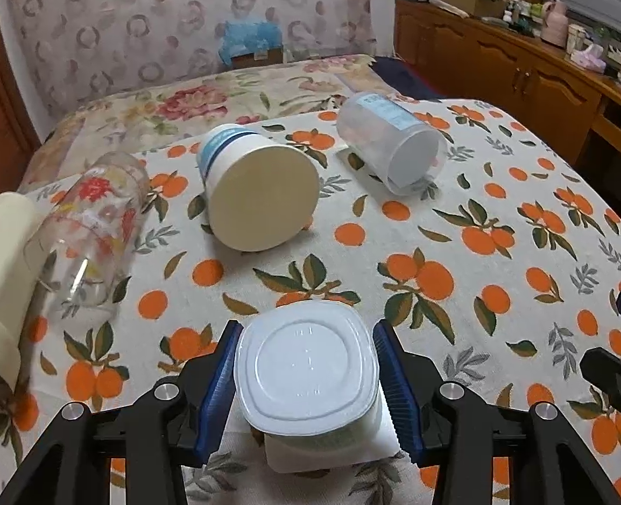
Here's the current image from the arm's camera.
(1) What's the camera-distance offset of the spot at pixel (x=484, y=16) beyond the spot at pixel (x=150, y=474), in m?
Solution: ~1.131 metres
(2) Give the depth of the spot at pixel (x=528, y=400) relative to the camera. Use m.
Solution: ~0.139 metres
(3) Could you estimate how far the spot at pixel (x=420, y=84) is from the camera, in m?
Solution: ~1.068 metres
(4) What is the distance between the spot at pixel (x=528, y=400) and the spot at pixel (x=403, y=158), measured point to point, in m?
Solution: ~0.177 metres
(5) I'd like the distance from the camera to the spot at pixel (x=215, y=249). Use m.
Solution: ~0.218 metres
